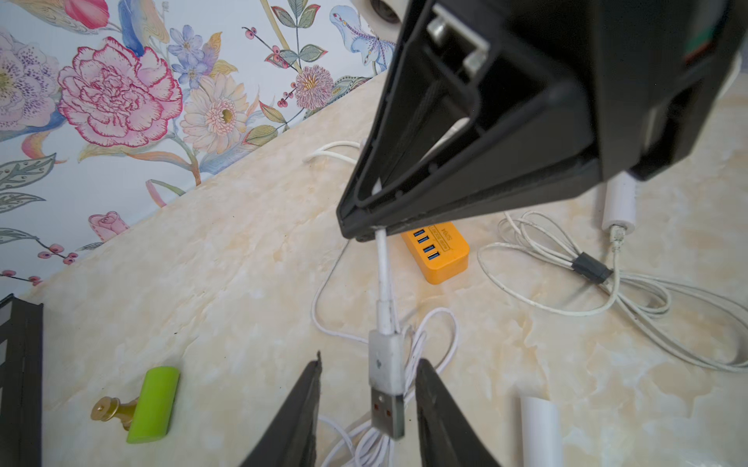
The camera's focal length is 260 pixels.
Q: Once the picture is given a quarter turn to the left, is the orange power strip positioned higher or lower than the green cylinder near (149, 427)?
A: higher
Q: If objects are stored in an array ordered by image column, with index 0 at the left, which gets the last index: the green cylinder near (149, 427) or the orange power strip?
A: the orange power strip
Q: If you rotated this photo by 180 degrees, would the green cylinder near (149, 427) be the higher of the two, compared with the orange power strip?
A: yes
